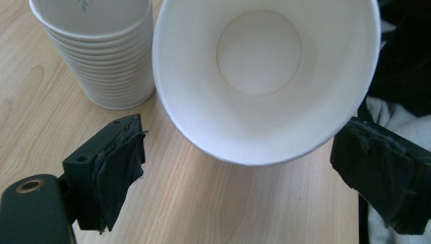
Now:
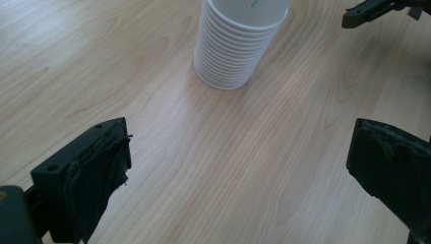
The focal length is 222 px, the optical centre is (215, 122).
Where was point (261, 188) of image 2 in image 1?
[196, 210]
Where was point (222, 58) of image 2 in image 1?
[99, 78]
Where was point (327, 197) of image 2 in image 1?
[271, 193]
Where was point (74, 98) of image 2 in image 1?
out of view
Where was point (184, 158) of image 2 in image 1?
hidden
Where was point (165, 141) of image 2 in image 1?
hidden
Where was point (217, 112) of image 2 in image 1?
hidden
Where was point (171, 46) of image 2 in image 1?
[49, 74]
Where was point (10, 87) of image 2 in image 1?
out of view
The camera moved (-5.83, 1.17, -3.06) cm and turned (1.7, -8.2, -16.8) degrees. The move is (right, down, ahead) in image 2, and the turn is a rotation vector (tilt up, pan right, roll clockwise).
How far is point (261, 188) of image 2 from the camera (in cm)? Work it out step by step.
Same point in image 1: (196, 210)
Lens distortion: small
Without the rotation = (196, 210) rotated by (-1.7, 8.2, 16.8) degrees = (202, 212)
Shift in x = 202 − 261 = -59 px
Pixels from centre = 202 − 215 = -13 px
Depth = (focal length × move right − pixels from centre × move ahead) / shift = (222 × (-5.83) − (-13) × (-3.06)) / (-59) = (-1294.26 − 39.78) / (-59) = -1334.04 / (-59) = 22.6 cm
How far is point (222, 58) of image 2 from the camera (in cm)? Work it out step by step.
Same point in image 1: (99, 78)
Lens distortion: small
Without the rotation = (99, 78) rotated by (-1.7, 8.2, 16.8) degrees = (152, 62)
Shift in x = 152 − 222 = -70 px
Pixels from centre = 152 − 215 = -63 px
Depth = (focal length × move right − pixels from centre × move ahead) / shift = (222 × (-5.83) − (-63) × (-3.06)) / (-70) = (-1294.26 − 192.78) / (-70) = -1487.04 / (-70) = 21.2 cm
